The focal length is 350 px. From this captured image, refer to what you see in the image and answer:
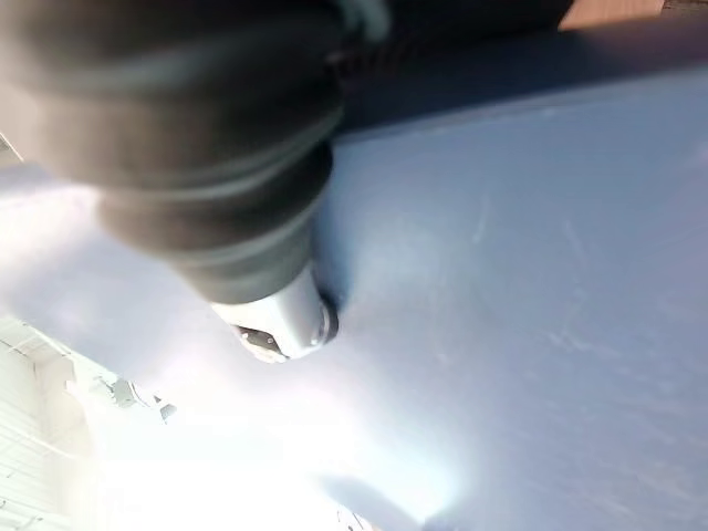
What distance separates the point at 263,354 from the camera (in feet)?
0.322

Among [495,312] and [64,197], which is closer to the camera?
[495,312]

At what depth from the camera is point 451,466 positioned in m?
0.140

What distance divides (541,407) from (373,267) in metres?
0.064

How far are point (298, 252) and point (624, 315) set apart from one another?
0.070 m

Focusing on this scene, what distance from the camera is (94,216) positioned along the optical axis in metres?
0.106

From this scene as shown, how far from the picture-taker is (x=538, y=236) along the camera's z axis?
6.6cm

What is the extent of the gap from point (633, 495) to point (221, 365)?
0.506 feet

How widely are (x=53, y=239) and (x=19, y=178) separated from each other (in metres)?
0.022

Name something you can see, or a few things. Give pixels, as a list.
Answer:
- cover [531, 278]

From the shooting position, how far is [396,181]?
69 millimetres

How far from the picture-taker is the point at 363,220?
7.7 cm

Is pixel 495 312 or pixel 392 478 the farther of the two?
pixel 392 478

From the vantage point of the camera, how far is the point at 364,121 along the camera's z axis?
2.58 inches

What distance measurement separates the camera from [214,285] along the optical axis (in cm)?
8.0

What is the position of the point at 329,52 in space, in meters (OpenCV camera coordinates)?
(-0.001, -0.039, 0.059)

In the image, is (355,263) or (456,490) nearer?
(355,263)

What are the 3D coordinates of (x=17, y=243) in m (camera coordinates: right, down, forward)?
(-0.132, -0.016, 0.144)
